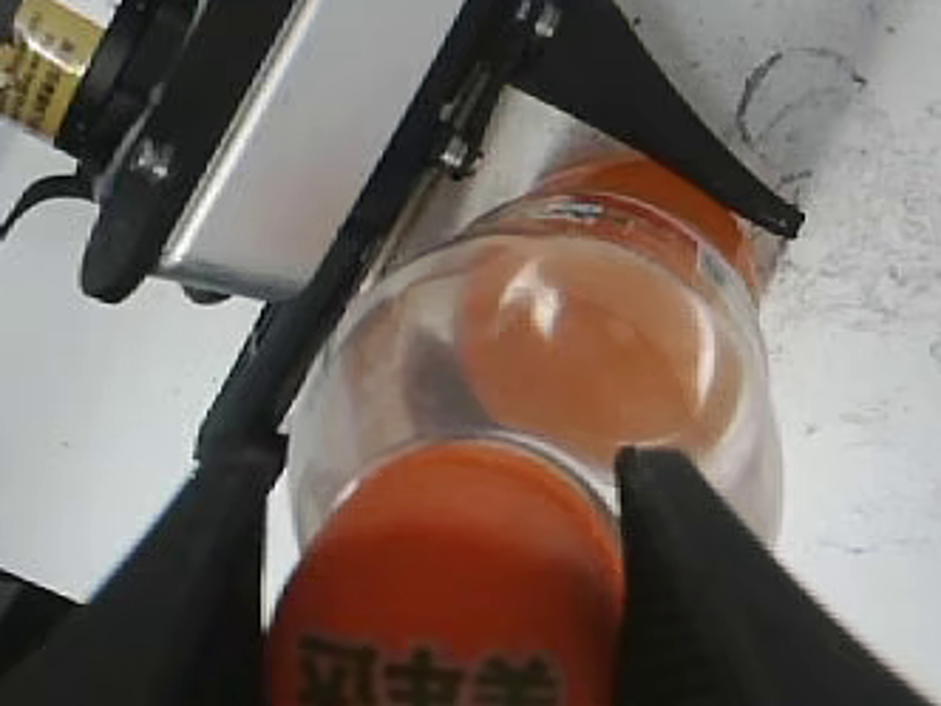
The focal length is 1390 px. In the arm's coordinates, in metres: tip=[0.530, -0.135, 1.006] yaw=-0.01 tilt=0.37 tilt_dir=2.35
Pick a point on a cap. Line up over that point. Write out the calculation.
Cap: pixel (443, 630)
Going straight down, the gripper lands at: (446, 569)
Offset right in the picture ≈ 0.003 m
Offset up in the picture ≈ 0.000 m
Picture right, in the arm's axes = (cos(yaw), sin(yaw)) = (cos(-0.01), sin(-0.01)) = (1.000, -0.010)
Picture up, in the arm's axes = (-sin(yaw), cos(yaw)) = (0.010, 1.000)
Move = offset right · picture right + offset up · picture up = 0.003 · (1.000, -0.010) + 0.000 · (0.010, 1.000) = (0.003, 0.000) m
Target = tip + move = (0.530, -0.135) + (0.003, 0.000) = (0.533, -0.135) m
Distance to move = √(0.003² + 0.000²) = 0.003 m
Lined up already (within 0.02 m)? 0.003 < 0.02, so yes
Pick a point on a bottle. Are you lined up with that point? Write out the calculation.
Bottle: pixel (576, 330)
Going straight down, the gripper lands at: (446, 569)
Offset right in the picture ≈ 0.005 m
Offset up in the picture ≈ 0.013 m
Picture right, in the arm's axes = (cos(yaw), sin(yaw)) = (cos(-0.01), sin(-0.01)) = (1.000, -0.010)
Picture up, in the arm's axes = (-sin(yaw), cos(yaw)) = (0.010, 1.000)
Move = offset right · picture right + offset up · picture up = 0.005 · (1.000, -0.010) + 0.013 · (0.010, 1.000) = (0.005, 0.013) m
Target = tip + move = (0.530, -0.135) + (0.005, 0.013) = (0.535, -0.122) m
Distance to move = √(0.005² + 0.013²) = 0.014 m
Lined up (within 0.02 m)? 0.014 < 0.02, so yes
